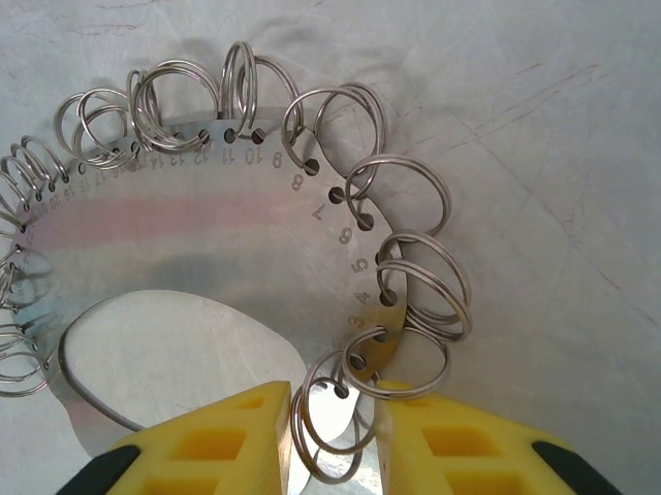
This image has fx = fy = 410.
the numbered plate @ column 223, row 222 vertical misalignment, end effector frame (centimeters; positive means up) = 2.8
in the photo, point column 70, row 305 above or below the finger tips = above
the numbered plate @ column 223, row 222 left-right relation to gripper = left
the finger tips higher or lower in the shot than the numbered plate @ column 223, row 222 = lower
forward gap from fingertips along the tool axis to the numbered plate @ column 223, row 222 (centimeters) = 3.9
